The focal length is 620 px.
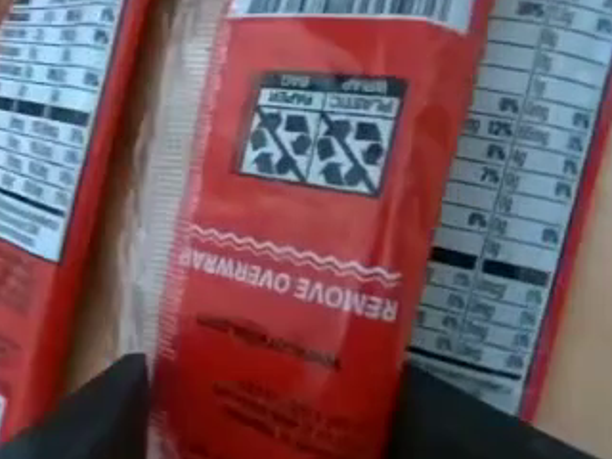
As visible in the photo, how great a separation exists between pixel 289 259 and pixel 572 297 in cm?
5.0

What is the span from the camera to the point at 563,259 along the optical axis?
4.14 inches

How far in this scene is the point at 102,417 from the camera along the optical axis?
0.07 metres

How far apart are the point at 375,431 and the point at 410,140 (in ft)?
0.14

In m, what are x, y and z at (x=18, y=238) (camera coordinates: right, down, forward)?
(-0.057, 0.002, 0.114)

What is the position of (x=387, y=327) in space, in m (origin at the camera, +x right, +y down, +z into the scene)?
(0.011, 0.014, 0.088)

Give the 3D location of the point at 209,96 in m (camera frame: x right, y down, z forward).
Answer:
(-0.016, -0.021, 0.100)

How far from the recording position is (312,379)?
0.291ft

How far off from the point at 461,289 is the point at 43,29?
92 mm

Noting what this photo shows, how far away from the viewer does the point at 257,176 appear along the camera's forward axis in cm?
9.5

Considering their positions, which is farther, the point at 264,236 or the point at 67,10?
the point at 67,10

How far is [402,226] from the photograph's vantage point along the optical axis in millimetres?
88

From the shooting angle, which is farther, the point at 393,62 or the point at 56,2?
the point at 56,2

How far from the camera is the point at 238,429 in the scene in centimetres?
9.2

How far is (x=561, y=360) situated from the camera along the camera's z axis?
0.11 metres

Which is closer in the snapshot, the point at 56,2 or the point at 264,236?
the point at 264,236

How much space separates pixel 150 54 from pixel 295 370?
2.65 inches

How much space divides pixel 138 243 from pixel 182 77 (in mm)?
33

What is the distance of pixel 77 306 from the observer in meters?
0.12

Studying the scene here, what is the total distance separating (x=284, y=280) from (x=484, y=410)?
0.105 feet

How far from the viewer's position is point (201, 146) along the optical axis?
9.9 centimetres
